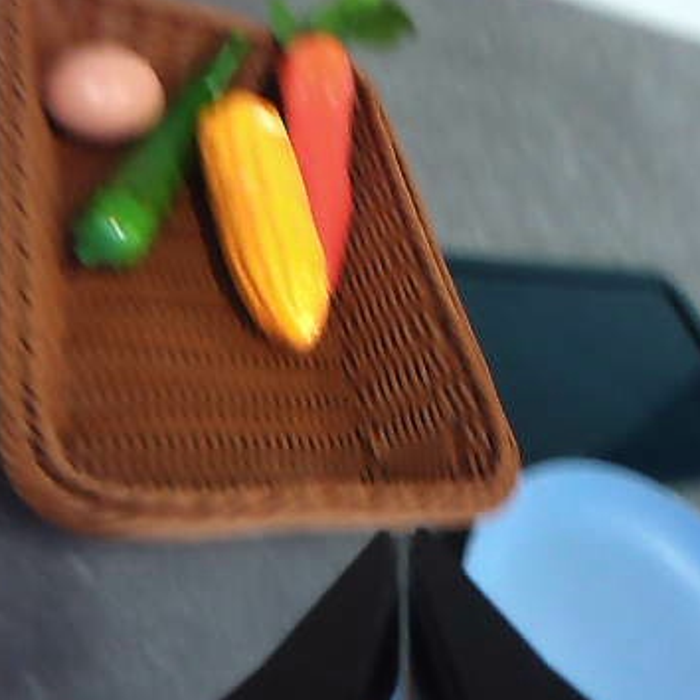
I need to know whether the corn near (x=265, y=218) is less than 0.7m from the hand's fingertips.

Yes.

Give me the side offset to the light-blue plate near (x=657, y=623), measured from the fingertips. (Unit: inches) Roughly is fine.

right 5

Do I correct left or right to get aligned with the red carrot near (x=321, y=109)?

left

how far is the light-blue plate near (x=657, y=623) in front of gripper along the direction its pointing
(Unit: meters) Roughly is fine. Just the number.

0.25

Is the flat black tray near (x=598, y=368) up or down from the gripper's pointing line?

down

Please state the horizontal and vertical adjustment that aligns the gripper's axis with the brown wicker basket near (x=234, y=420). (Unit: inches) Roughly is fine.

left 3; down 4

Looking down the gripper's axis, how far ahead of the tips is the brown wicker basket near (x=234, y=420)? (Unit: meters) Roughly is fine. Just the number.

0.24

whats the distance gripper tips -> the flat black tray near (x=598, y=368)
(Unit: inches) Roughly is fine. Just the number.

17

